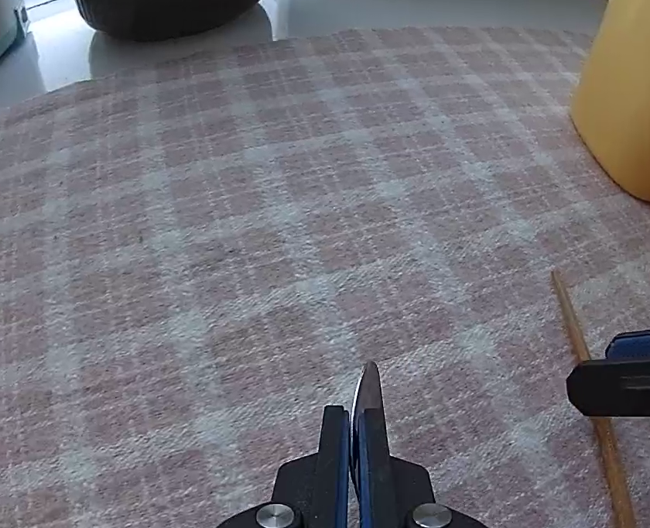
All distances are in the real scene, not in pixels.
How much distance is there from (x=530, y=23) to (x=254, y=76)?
270 mm

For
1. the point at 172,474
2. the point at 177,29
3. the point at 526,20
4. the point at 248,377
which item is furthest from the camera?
the point at 526,20

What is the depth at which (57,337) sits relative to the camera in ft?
0.52

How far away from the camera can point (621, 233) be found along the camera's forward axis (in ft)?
0.69

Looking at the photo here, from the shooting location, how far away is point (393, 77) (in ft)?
0.88

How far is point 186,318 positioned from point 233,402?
1.44 inches

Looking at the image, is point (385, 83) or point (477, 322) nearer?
point (477, 322)

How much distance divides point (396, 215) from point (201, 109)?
0.392ft

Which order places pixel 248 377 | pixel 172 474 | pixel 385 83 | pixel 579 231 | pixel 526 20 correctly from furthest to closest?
pixel 526 20 > pixel 385 83 > pixel 579 231 > pixel 248 377 > pixel 172 474

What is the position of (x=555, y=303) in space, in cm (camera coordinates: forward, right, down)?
(18.2, 9.6, 1.5)

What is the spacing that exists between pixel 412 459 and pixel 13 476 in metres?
0.14

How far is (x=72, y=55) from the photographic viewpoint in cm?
28.0

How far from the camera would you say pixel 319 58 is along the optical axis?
27.6cm

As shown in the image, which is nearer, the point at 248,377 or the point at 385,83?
the point at 248,377

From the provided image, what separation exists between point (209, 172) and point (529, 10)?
0.37 meters

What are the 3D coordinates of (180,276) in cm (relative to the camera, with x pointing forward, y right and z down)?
(17.6, -5.5, 0.4)

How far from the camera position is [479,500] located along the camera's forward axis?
13.3 cm

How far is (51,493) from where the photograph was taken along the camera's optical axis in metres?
0.12

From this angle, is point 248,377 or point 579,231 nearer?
point 248,377

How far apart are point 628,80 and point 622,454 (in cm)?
18.4

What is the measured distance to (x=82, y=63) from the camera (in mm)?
271

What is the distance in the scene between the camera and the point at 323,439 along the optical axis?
0.332 feet

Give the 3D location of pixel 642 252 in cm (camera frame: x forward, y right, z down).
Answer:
(20.4, 16.1, -0.9)
